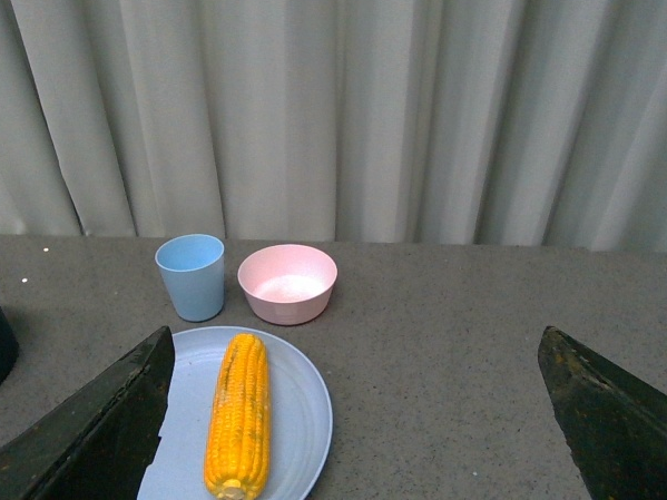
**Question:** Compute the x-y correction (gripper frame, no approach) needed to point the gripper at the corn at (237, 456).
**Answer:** 0.063 m to the left, then 0.234 m down

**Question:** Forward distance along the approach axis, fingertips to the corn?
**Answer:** 0.126 m

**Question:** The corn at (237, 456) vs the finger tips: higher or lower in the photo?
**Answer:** lower

